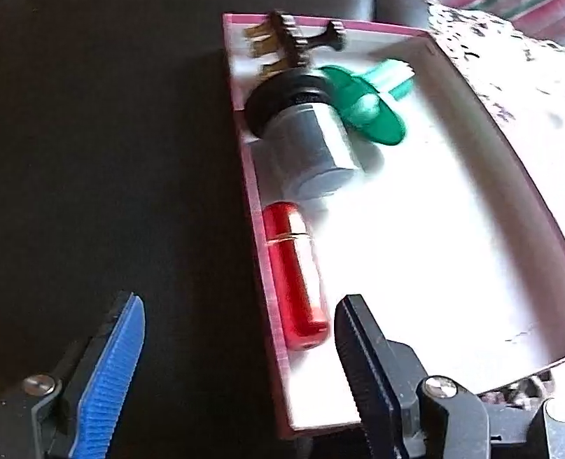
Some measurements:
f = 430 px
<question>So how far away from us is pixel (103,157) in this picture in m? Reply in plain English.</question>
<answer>Estimated at 0.251 metres.</answer>
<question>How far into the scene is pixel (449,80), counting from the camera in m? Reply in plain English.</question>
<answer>Pixel (449,80) sits about 0.329 metres away.</answer>
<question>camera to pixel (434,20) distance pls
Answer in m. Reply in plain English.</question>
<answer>I'd estimate 0.445 metres.</answer>
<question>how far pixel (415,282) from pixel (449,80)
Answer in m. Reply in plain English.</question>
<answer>Just about 0.194 metres.</answer>
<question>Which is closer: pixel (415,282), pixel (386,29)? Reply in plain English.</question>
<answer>Pixel (415,282) is nearer.</answer>
